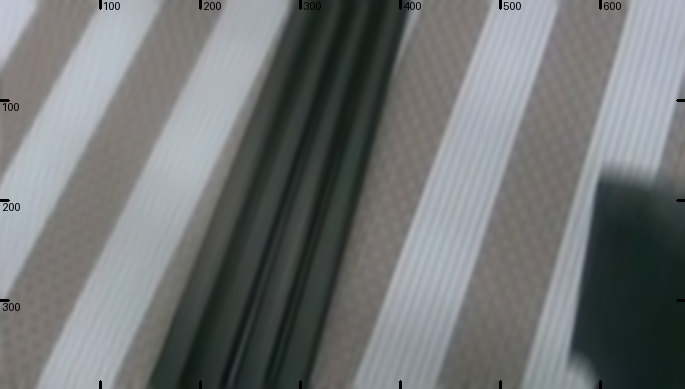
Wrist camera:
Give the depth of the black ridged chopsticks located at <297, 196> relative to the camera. about 5.4 inches
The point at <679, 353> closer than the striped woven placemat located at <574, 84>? yes
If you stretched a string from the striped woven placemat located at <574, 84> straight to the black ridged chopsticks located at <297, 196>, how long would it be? about 2.1 inches
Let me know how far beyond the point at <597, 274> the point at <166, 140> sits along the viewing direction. about 1.8 inches
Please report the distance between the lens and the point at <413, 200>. about 5.5 inches
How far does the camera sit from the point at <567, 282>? about 5.4 inches
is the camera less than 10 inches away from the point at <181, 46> yes
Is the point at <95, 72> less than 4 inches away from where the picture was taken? no
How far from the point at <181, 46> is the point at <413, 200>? about 2.0 inches
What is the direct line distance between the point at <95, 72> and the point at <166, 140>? about 0.8 inches
